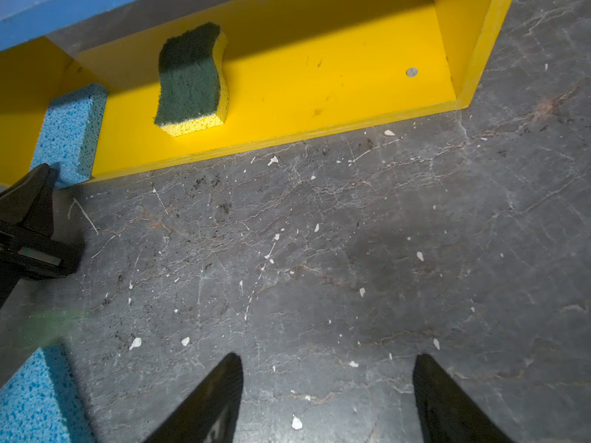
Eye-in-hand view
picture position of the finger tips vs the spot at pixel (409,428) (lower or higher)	higher
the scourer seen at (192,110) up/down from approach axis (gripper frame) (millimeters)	70 up
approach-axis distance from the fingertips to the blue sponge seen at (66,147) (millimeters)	233
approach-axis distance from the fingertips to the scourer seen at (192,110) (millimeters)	202
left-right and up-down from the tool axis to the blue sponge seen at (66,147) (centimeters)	29.6 to the left, then 3.2 up
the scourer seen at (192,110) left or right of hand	left
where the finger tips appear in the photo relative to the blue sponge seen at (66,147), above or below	below
